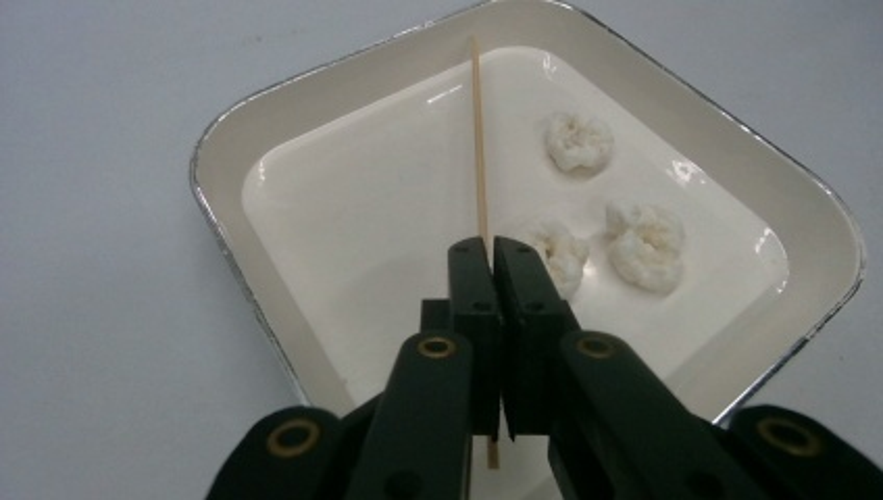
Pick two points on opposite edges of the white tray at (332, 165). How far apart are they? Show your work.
Real size ≈ 17.9 cm
Opposite edges: (200, 203), (847, 214)
Size in pixels = √((847 − 200)² + (214 − 203)²) = 647 px
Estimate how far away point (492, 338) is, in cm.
7.7
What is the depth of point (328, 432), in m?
0.06
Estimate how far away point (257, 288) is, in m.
0.12
